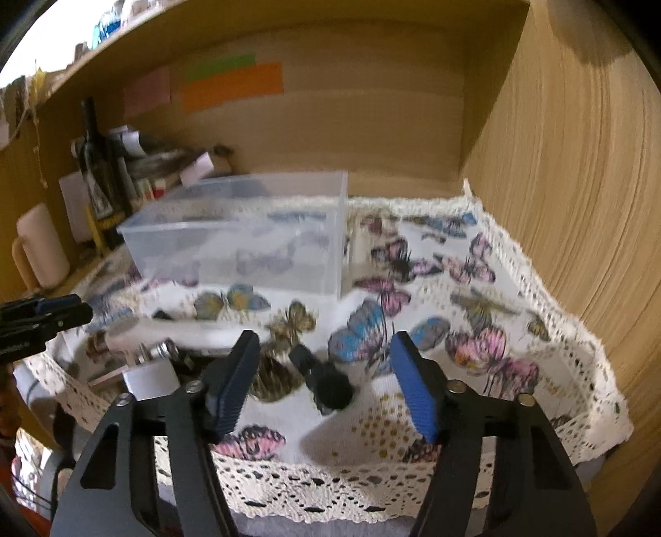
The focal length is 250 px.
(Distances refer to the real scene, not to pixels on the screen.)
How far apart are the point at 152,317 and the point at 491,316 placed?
31.3cm

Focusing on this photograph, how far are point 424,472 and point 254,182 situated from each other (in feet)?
1.23

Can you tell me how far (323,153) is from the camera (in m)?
0.42

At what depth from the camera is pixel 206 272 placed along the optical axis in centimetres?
24.2

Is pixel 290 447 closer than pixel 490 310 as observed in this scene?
Yes

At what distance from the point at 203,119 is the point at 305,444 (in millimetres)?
519

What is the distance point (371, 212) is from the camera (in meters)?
0.38

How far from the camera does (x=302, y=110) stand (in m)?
0.37

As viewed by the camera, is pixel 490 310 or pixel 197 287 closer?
pixel 490 310

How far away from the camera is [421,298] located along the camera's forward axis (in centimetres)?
22.5

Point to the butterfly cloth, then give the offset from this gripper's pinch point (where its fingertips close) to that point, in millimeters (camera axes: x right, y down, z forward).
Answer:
[475,289], offset (152, -21, 97)

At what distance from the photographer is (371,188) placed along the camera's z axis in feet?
1.46

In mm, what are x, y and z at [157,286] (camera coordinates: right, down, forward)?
(-195, 14, 252)

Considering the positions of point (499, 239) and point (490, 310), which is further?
point (499, 239)

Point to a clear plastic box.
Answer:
(248, 240)

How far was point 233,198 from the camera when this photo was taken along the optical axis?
37.5 centimetres

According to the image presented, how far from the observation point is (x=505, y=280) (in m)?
0.24

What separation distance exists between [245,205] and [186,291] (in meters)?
0.21

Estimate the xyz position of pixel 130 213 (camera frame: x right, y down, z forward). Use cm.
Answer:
(-34.9, -10.9, 35.2)
